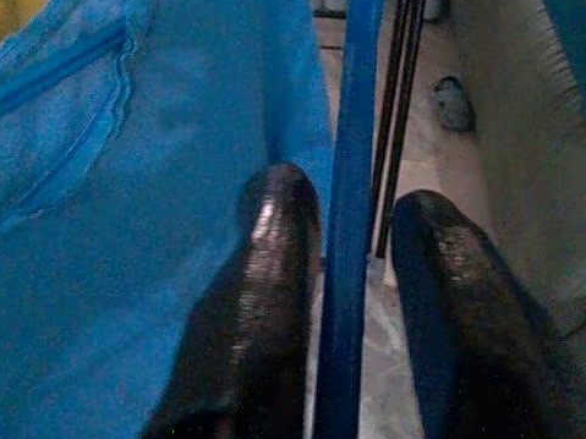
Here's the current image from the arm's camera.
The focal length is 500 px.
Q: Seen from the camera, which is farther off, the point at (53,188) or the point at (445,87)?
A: The point at (445,87)
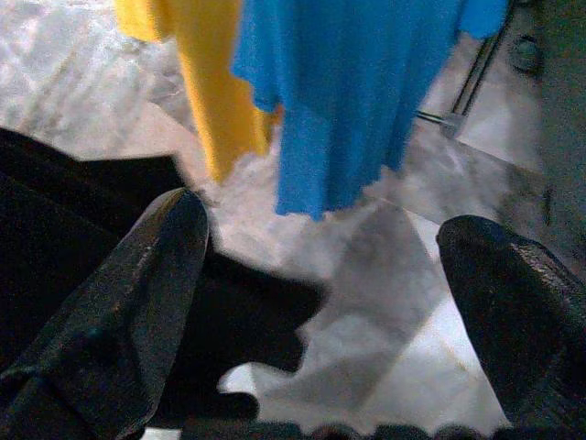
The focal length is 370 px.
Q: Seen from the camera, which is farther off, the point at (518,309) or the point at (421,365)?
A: The point at (421,365)
